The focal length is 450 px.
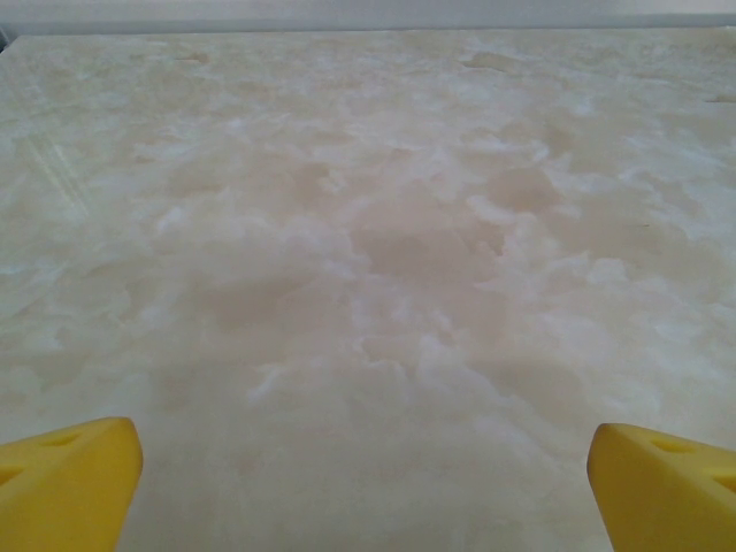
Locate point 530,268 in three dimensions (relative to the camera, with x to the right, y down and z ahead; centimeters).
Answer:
(7.5, -0.5, 19.9)

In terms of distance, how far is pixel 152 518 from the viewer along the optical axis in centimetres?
13.6

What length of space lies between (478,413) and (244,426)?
3.19 inches

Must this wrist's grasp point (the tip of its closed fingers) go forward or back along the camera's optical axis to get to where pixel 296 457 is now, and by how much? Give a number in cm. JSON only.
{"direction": "forward", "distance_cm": 5.4}

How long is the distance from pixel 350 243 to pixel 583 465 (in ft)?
0.41

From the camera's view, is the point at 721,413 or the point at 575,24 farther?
the point at 575,24

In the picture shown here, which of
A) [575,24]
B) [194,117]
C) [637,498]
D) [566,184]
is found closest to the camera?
[637,498]

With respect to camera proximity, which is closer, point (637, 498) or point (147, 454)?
point (637, 498)

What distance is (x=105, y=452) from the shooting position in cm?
8.3

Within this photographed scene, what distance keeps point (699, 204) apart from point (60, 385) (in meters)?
0.30

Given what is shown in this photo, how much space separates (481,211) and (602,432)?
0.484 ft

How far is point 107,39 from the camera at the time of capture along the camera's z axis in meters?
0.35

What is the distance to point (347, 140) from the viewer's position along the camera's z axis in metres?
0.26

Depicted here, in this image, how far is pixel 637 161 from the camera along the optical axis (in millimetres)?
249

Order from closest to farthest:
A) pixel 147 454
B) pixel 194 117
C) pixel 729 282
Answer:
1. pixel 147 454
2. pixel 729 282
3. pixel 194 117

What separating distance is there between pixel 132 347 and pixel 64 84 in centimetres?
23.8

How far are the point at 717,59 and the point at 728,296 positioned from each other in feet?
0.79

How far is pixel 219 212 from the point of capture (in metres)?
0.22

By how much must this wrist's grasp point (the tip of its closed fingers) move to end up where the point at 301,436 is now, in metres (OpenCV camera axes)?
(-0.021, 0.018, 0.058)

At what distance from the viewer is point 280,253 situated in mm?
206

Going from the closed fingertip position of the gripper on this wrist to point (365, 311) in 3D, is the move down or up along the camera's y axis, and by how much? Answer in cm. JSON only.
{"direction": "up", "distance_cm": 2.2}

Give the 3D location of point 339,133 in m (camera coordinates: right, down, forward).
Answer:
(-0.012, -0.086, 0.266)

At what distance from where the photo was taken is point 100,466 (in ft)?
0.27

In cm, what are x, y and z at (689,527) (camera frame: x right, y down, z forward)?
(5.0, 3.7, 6.8)

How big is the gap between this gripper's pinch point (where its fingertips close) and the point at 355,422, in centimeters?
6.3

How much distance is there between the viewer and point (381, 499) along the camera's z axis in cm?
13.9

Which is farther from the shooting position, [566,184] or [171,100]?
[171,100]
